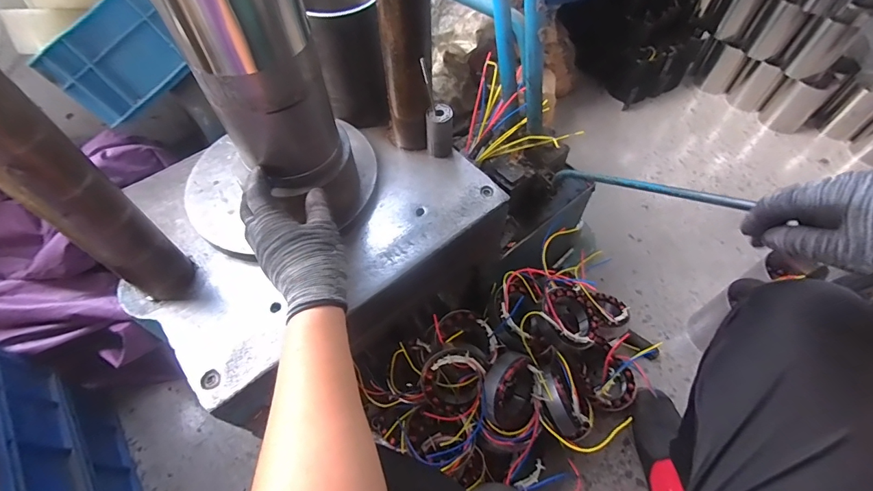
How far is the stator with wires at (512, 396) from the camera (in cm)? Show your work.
Endpoints: (509, 351), (509, 431)
True size: about 13.1 cm
Size in pixels = 431 - 351 = 80 px
Focal length: about 410 px
Distance = focal length * true size / size in pixels = 410 * 13.1 / 80 = 67.1 cm
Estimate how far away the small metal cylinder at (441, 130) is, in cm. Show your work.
Endpoints: (439, 103), (439, 158)
True size: about 8.3 cm
Size in pixels = 158 - 103 = 55 px
Distance = focal length * true size / size in pixels = 410 * 8.3 / 55 = 61.9 cm
